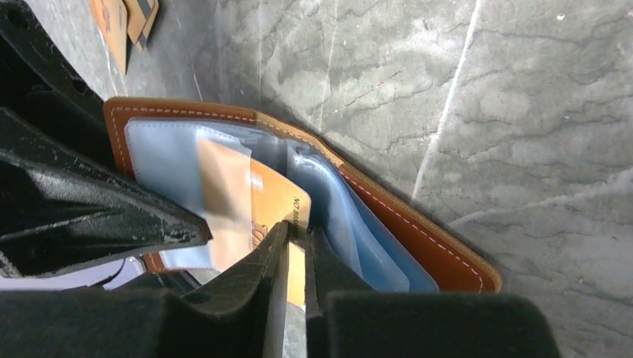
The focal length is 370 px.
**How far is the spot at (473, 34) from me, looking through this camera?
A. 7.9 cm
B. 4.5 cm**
A

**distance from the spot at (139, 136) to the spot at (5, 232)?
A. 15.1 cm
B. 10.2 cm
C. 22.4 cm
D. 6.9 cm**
D

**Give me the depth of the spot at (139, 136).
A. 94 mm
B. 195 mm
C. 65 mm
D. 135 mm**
D

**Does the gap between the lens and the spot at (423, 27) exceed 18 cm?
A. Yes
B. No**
B

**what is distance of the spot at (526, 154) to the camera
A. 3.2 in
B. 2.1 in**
A

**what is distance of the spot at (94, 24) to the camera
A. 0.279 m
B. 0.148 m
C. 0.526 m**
A

